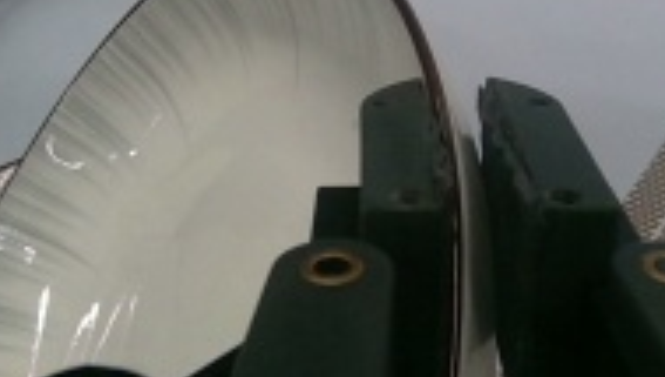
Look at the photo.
depth to point 613,368 = 2.9 inches
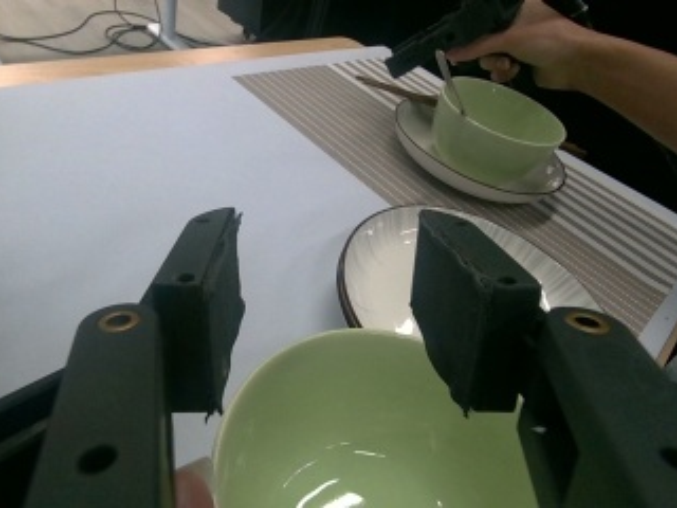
depth to point 174,106 = 16.8 inches
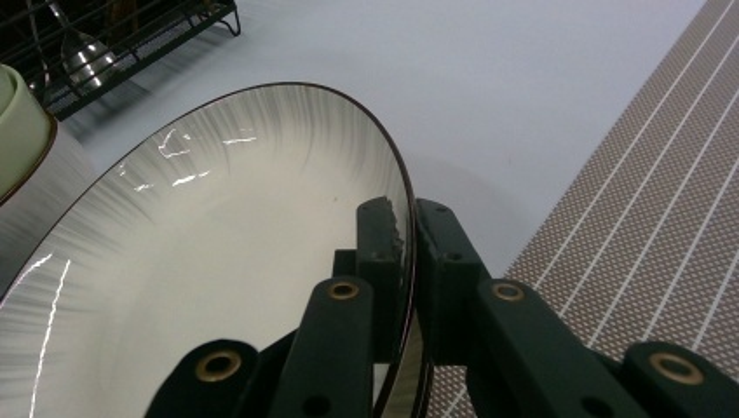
depth to point 126,227 = 7.7 inches
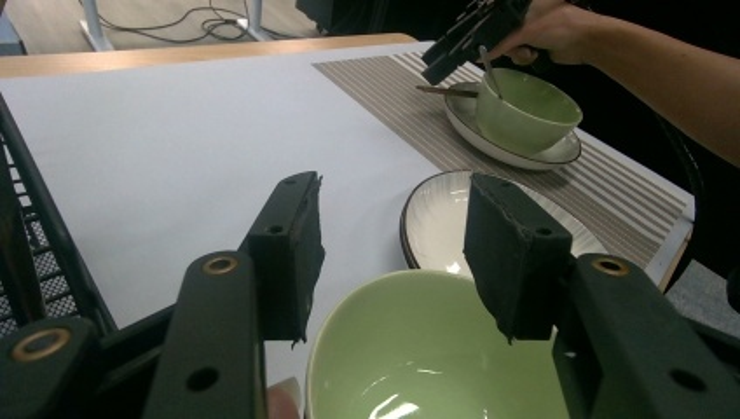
depth to point 493,379 = 7.4 inches
